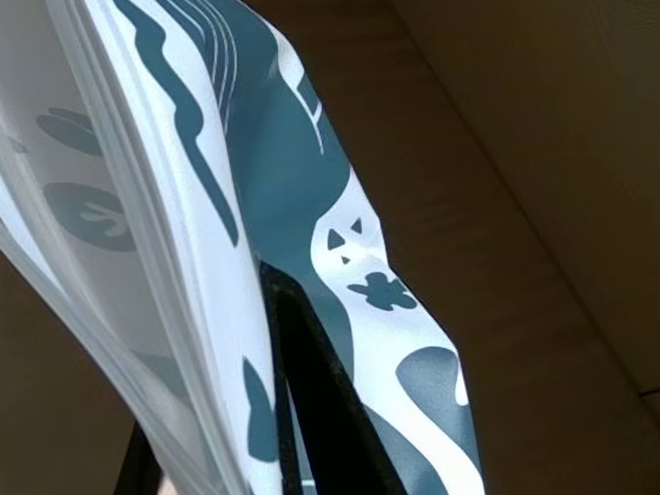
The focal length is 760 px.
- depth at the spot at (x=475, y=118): 40.0 centimetres
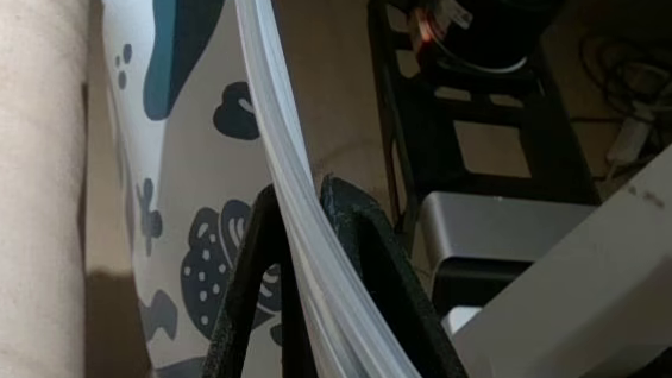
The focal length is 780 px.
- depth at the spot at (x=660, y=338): 37.2 centimetres
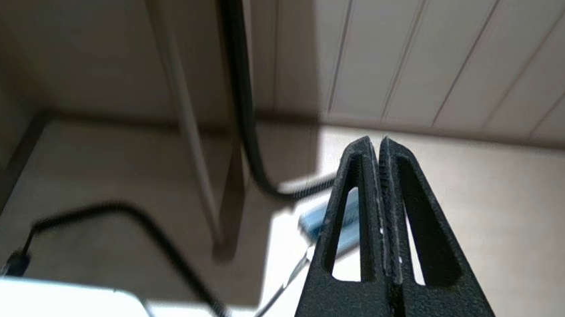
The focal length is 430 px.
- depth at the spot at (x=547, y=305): 79.9 centimetres
